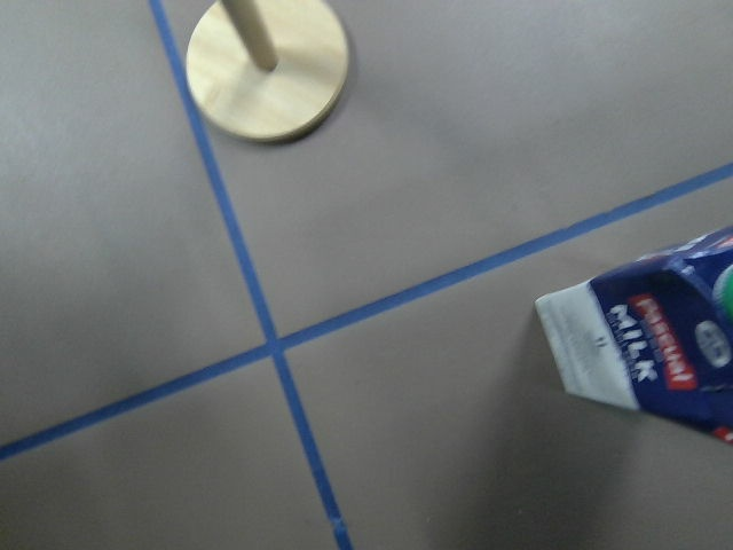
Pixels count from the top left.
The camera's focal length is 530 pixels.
Distance of the surface at (39, 236) from the lens? (in mm) No need to be exact. Don't use digits. -> Four hundred sixteen millimetres
How far does the camera sit from the surface at (12, 119)? (in mm) No need to be exact. Don't use digits. -> Four hundred twenty-eight millimetres
Farther one, the surface at (473, 285) or the surface at (683, 409)? -> The surface at (473, 285)
What distance is the surface at (127, 140) from the camera at? (in mm) No need to be exact. Don't use digits. -> Four hundred twenty millimetres
